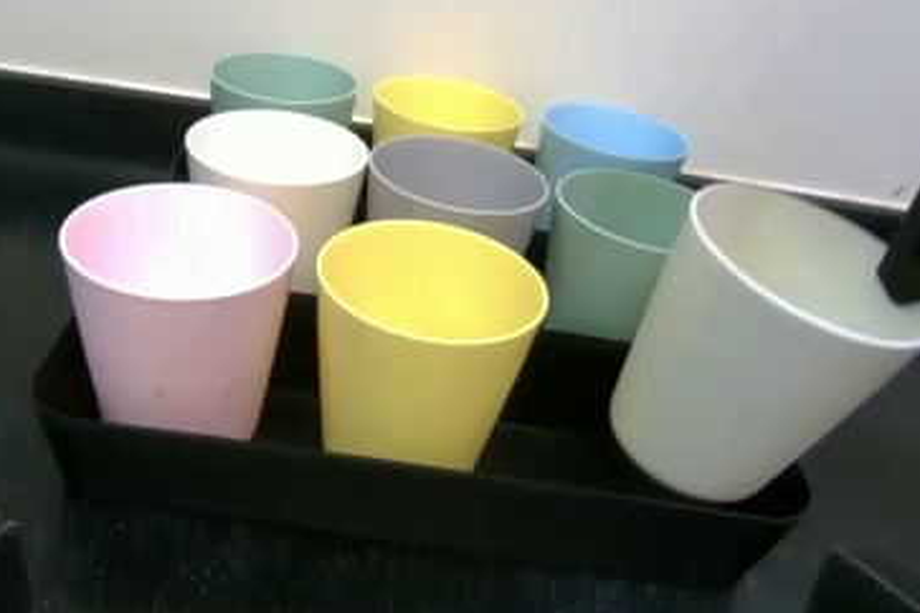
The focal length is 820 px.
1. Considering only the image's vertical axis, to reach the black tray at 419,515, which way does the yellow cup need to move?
down
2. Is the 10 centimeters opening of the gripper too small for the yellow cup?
nope
